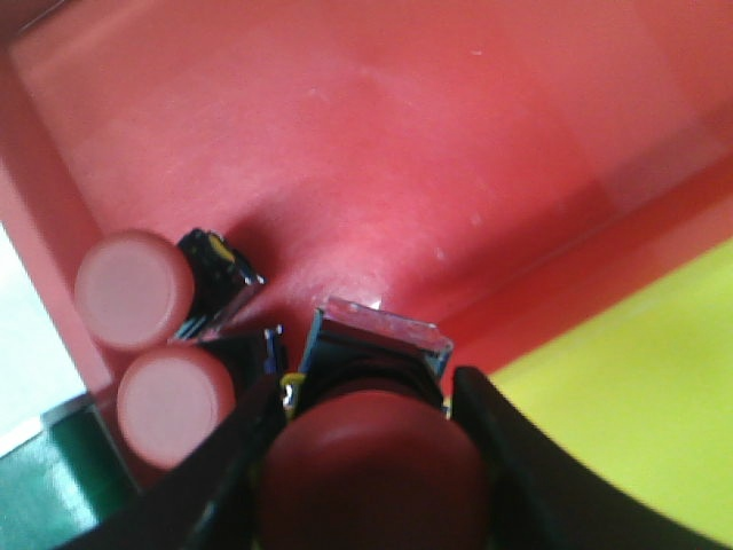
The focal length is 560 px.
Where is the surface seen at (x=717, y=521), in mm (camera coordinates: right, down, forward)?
(143, 105, 229)

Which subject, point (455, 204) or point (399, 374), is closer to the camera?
point (399, 374)

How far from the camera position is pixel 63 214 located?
0.25 m

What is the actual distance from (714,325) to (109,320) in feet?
0.75

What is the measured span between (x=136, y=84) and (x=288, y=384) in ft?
0.68

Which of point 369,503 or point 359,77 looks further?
point 359,77

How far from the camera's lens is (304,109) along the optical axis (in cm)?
25.2

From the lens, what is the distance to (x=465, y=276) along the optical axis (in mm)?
241

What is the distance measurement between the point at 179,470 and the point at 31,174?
0.22m

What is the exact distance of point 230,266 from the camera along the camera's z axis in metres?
0.22

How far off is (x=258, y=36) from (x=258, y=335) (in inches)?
5.31

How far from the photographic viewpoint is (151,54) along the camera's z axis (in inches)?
10.33

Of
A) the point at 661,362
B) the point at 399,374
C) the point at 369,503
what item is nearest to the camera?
the point at 369,503

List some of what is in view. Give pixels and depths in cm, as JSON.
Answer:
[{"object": "yellow tray", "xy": [643, 402], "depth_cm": 23.4}, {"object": "red tray", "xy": [402, 138], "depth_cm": 24.6}]

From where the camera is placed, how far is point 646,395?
234mm

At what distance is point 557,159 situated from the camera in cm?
23.8

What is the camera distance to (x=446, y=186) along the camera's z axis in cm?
24.3

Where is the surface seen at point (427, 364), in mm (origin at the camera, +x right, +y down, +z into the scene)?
(13, 21, 116)
